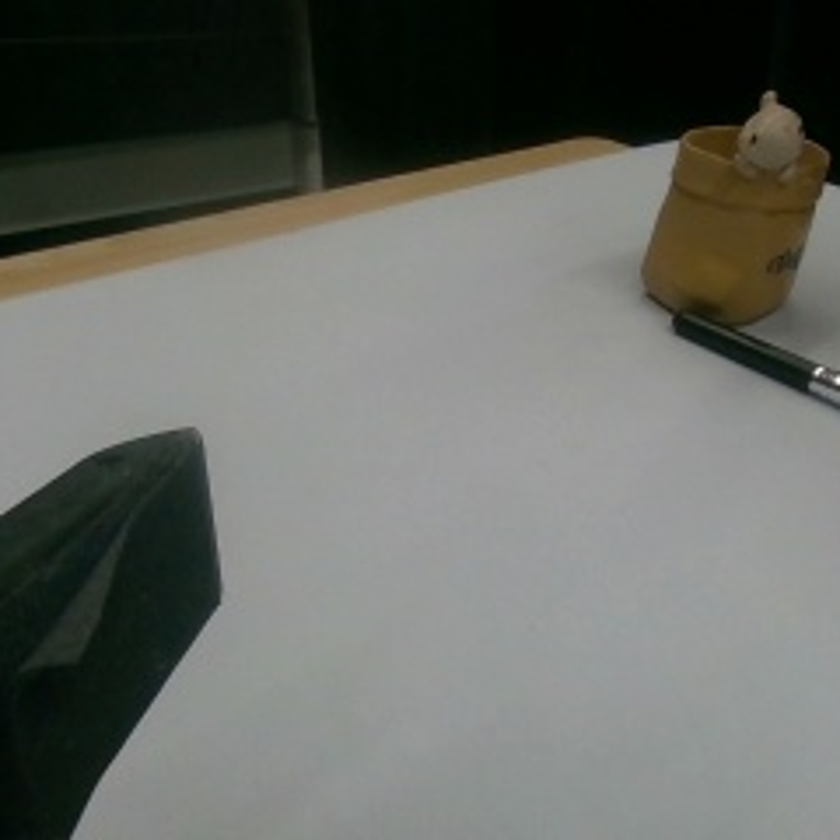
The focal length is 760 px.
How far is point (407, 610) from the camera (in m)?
0.217
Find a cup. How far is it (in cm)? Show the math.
Position in the image: (729, 236)
Opposite edges: (704, 316), (774, 92)
Span in the image = √((774 - 704)² + (316 - 92)²) = 235 px
Real span ≈ 10.2 cm
Depth = focal length × real span / span in the image = 760 × 10.2 / 235 = 33.0 cm
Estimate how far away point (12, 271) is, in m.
0.410
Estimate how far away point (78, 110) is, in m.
1.449
